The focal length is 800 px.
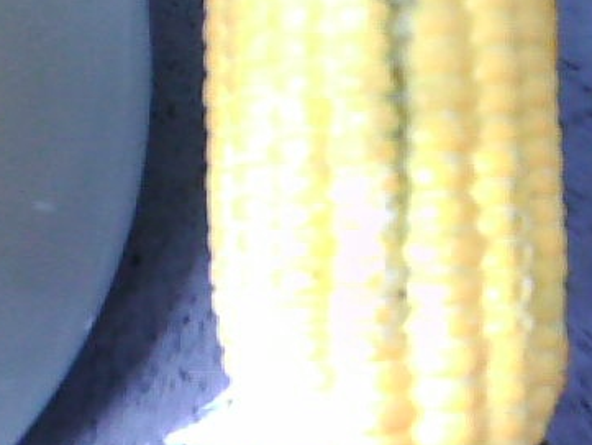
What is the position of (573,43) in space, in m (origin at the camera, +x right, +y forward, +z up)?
(0.060, 0.173, 0.039)

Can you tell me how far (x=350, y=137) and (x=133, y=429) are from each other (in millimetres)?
138

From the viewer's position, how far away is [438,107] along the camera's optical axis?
0.08 m

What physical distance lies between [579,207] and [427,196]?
0.331 ft

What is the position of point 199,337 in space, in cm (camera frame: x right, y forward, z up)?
(-2.3, 19.5, -2.8)

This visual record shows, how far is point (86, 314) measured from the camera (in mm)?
171

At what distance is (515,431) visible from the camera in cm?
8.3

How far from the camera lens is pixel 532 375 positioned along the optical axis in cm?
8.4

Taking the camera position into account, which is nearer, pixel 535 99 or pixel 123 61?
pixel 535 99

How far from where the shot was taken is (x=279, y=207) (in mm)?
85

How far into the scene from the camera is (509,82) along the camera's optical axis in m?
0.09

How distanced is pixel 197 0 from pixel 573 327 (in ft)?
0.38

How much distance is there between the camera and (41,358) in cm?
16.6

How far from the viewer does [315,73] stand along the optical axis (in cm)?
8.4

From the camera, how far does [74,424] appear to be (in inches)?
8.04

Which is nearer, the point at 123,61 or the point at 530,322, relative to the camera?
the point at 530,322

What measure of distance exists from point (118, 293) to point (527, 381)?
13.6cm

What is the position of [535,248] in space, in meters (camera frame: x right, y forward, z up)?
(0.026, 0.085, -0.003)

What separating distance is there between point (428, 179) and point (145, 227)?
5.10 inches

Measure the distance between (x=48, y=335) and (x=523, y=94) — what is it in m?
0.11

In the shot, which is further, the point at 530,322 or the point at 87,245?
the point at 87,245
